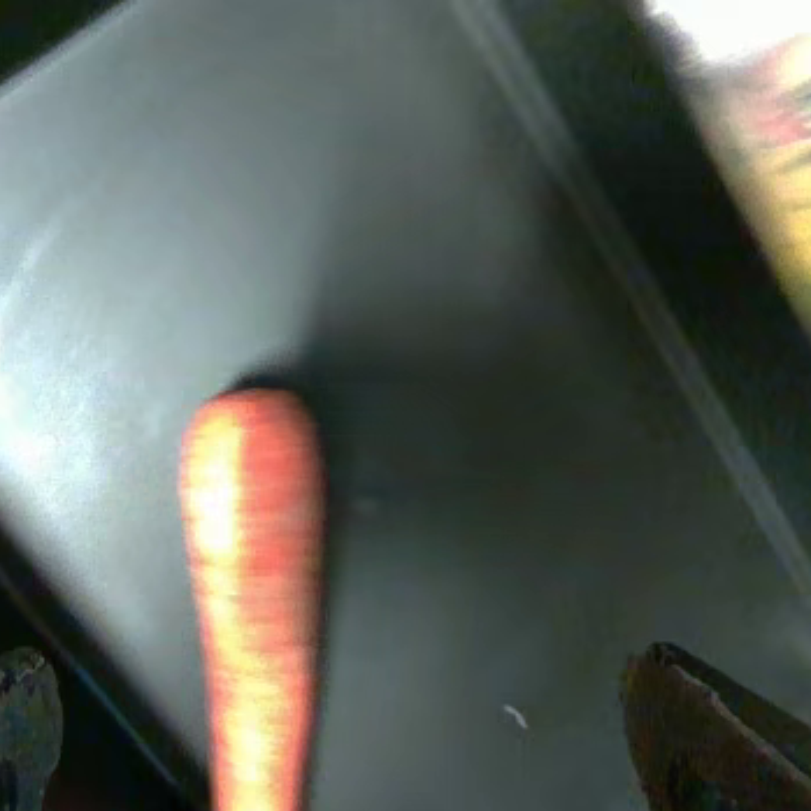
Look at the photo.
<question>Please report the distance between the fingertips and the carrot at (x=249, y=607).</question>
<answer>About 72 millimetres.</answer>
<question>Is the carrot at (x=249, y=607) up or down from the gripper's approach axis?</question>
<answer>Down.</answer>
